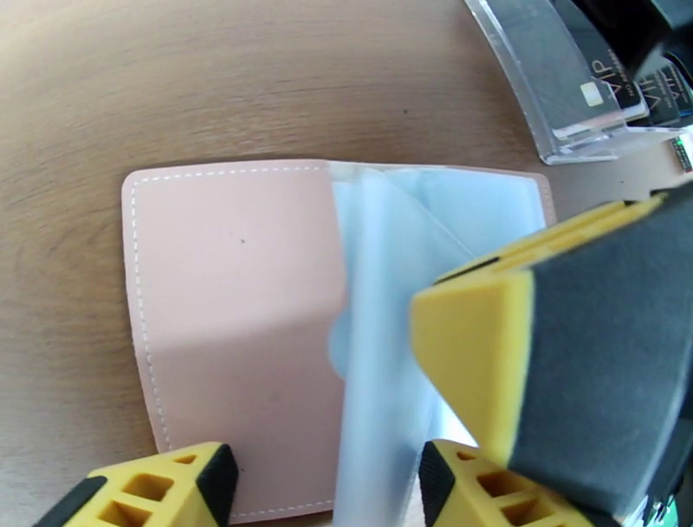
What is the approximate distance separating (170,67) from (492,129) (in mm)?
119

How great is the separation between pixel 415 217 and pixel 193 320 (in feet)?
0.23

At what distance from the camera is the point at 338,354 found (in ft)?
0.33

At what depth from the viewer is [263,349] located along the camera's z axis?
0.313ft

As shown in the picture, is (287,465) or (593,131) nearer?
(287,465)

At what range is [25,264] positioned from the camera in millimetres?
76

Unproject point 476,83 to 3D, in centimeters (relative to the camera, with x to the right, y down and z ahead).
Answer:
(6.0, -7.8, 12.6)

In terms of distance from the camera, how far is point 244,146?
3.85 inches

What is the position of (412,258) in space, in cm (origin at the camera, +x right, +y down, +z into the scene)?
(2.4, -0.4, 10.5)

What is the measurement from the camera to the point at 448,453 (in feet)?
0.24

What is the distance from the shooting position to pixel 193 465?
2.74 inches

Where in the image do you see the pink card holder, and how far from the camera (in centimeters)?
(234, 329), 9.3 centimeters

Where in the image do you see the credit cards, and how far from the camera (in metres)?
(598, 82), 0.106 metres

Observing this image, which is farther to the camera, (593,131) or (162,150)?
(593,131)

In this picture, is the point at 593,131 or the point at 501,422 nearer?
the point at 501,422

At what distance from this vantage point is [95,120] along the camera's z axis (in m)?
0.09

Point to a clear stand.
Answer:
[528,95]

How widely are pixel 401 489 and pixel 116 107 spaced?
0.14 meters

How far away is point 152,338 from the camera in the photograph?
86mm

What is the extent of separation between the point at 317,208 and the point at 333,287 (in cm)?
2.2
